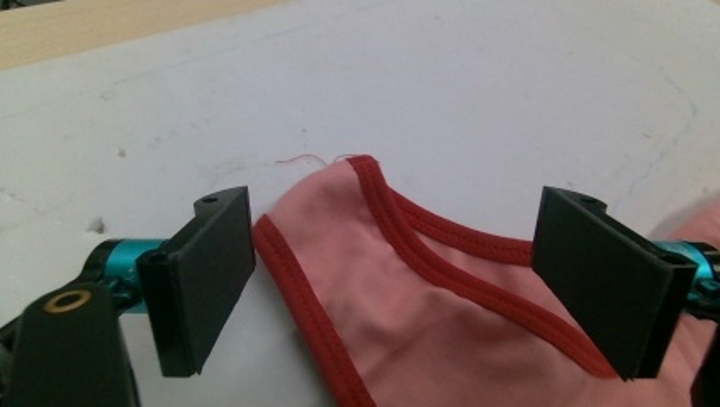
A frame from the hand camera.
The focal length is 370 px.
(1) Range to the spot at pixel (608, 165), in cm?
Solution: Roughly 18.7cm from the viewpoint.
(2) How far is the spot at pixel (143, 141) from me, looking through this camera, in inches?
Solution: Roughly 5.7in from the viewpoint.
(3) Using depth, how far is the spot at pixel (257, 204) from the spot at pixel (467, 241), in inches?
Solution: I'd say 3.2in.
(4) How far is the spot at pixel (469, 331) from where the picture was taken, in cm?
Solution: Its depth is about 10.2cm.
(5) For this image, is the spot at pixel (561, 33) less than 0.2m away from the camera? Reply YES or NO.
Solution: NO
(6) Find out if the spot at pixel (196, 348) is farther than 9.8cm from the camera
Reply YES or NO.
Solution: NO
